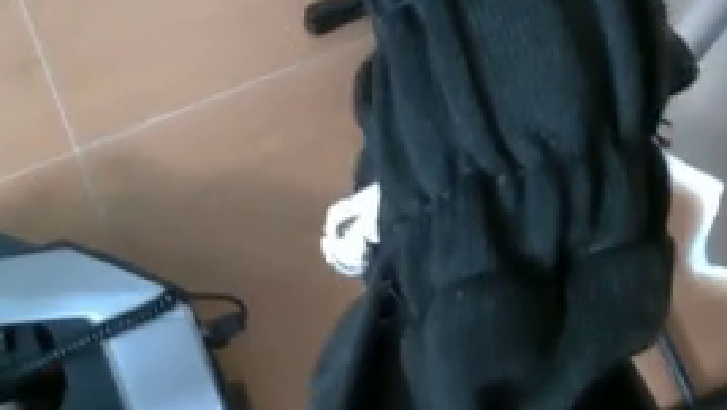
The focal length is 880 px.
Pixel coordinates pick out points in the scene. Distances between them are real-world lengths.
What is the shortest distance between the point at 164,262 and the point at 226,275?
90 millimetres

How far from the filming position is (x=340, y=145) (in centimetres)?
129.3

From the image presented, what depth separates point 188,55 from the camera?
52.06 inches

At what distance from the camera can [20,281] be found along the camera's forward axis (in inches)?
38.55

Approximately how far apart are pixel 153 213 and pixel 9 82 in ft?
0.942

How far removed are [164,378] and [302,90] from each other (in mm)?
513

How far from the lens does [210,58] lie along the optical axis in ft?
4.334

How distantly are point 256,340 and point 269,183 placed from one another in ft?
0.745

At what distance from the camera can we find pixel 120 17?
1337 millimetres

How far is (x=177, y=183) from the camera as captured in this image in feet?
4.184

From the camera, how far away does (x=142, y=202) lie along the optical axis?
126.8 centimetres

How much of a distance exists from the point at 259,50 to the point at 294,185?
21.2cm

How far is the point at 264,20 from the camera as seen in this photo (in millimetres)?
1332

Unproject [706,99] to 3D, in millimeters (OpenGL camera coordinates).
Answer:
(466, 143, -1179)

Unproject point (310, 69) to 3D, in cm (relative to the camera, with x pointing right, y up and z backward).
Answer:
(-7.6, 19.6, -131.3)

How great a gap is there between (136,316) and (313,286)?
328 millimetres

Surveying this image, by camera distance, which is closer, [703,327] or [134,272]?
[134,272]

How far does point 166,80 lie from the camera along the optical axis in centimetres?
131.3

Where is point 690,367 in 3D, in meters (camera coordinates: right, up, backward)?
(0.468, -0.232, -1.211)
